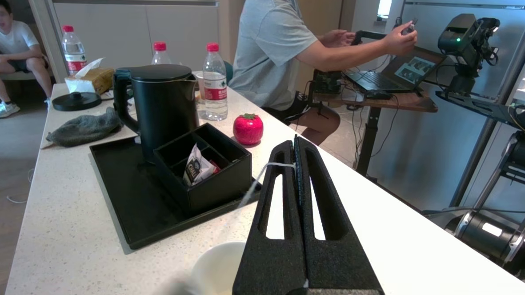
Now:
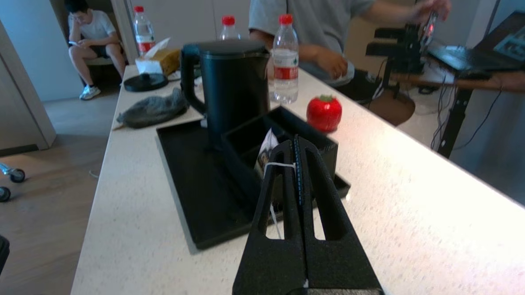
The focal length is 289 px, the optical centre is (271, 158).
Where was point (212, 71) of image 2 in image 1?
[143, 93]
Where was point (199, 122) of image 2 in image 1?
[133, 139]
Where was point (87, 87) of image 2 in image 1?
[2, 104]
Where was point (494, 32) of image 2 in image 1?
[394, 60]
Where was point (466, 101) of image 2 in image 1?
[377, 117]
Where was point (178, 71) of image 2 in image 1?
[111, 91]
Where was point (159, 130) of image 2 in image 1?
[92, 147]
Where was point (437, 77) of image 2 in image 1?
[351, 96]
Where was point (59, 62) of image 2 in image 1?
out of view
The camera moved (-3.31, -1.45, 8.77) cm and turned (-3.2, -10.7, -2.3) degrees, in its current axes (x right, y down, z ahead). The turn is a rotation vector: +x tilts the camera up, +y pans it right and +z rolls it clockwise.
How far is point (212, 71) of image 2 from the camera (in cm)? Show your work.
Same point in image 1: (143, 93)
Lens distortion: small
With the camera's turn undone = (143, 93) rotated by (3.2, 10.7, 2.3) degrees = (205, 76)
Disparity in x = 205 - 212 = -7 px, too small to triangulate
Depth ≈ 49.5 cm
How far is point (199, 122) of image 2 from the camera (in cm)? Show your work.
Same point in image 1: (133, 139)
Lens distortion: small
With the camera's turn undone = (133, 139) rotated by (3.2, 10.7, 2.3) degrees = (195, 120)
Disparity in x = 195 - 199 = -4 px, too small to triangulate
Depth ≈ 67.1 cm
